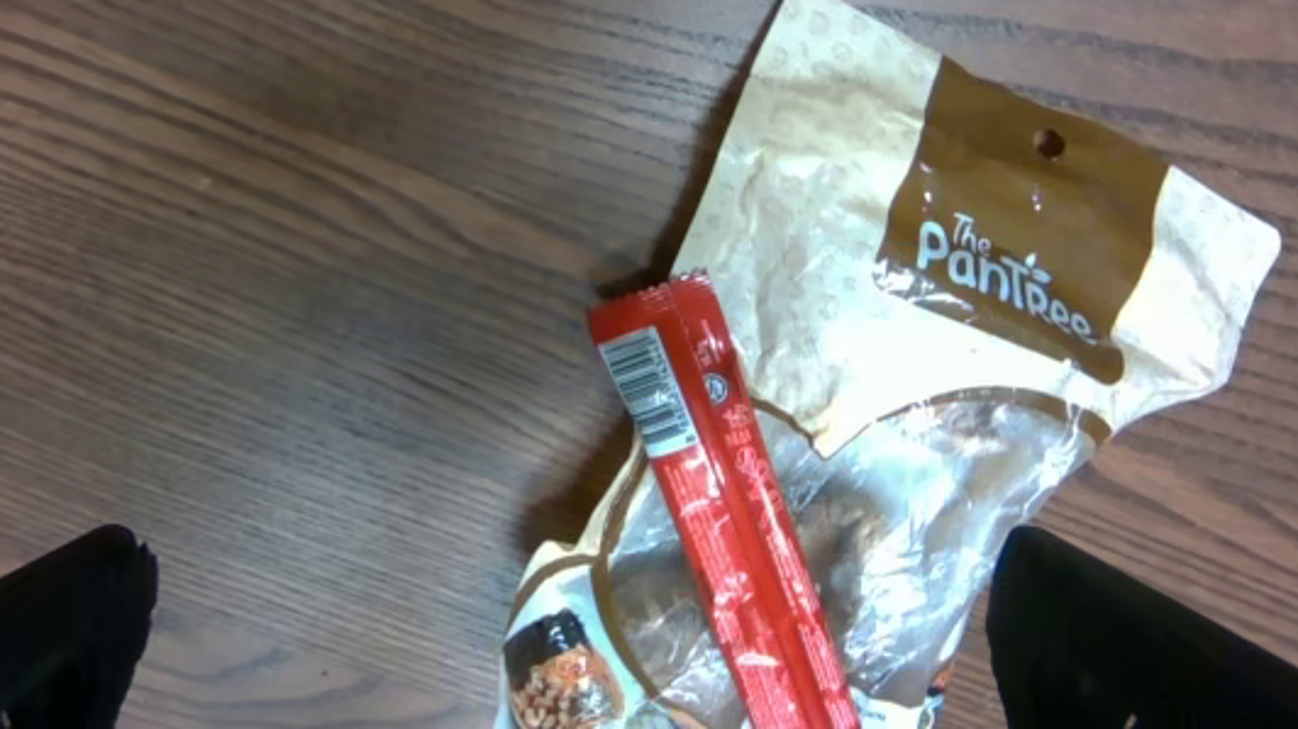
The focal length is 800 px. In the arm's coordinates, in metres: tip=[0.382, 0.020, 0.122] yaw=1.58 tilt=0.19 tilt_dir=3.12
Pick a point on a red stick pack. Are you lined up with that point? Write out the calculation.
Red stick pack: pixel (659, 330)
Spot straight below the gripper: (552, 294)
Error right in the image ≈ 0.028 m
Error up in the image ≈ -0.004 m
Image right, in the arm's axes = (cos(yaw), sin(yaw)) = (cos(1.58), sin(1.58)) = (-0.009, 1.000)
Image up, in the arm's axes = (-sin(yaw), cos(yaw)) = (-1.000, -0.009)
Move = error right · image right + error up · image up = 0.028 · (-0.009, 1.000) + (-0.004) · (-1.000, -0.009) = (0.004, 0.028) m
Target = tip + move = (0.382, 0.020) + (0.004, 0.028) = (0.386, 0.048) m
Length of the move = √(0.004² + 0.028²) = 0.028 m
Lined up (within 0.02 m)? 0.028 ≥ 0.02, so no
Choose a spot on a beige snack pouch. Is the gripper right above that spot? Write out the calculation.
Beige snack pouch: pixel (984, 276)
Spot straight below the gripper: (552, 294)
Error right in the image ≈ 0.105 m
Error up in the image ≈ 0.012 m
Image right, in the arm's axes = (cos(yaw), sin(yaw)) = (cos(1.58), sin(1.58)) = (-0.009, 1.000)
Image up, in the arm's axes = (-sin(yaw), cos(yaw)) = (-1.000, -0.009)
Move = error right · image right + error up · image up = 0.105 · (-0.009, 1.000) + 0.012 · (-1.000, -0.009) = (-0.013, 0.105) m
Target = tip + move = (0.382, 0.020) + (-0.013, 0.105) = (0.369, 0.125) m
Length of the move = √((-0.013)² + 0.105²) = 0.106 m
Lined up (within 0.02 m)? 0.106 ≥ 0.02, so no
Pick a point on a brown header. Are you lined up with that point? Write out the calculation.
Brown header: pixel (1023, 208)
Spot straight below the gripper: (552, 294)
Error right in the image ≈ 0.116 m
Error up in the image ≈ 0.028 m
Image right, in the arm's axes = (cos(yaw), sin(yaw)) = (cos(1.58), sin(1.58)) = (-0.009, 1.000)
Image up, in the arm's axes = (-sin(yaw), cos(yaw)) = (-1.000, -0.009)
Move = error right · image right + error up · image up = 0.116 · (-0.009, 1.000) + 0.028 · (-1.000, -0.009) = (-0.029, 0.116) m
Target = tip + move = (0.382, 0.020) + (-0.029, 0.116) = (0.353, 0.136) m
Length of the move = √((-0.029)² + 0.116²) = 0.120 m
Lined up (within 0.02 m)? 0.120 ≥ 0.02, so no
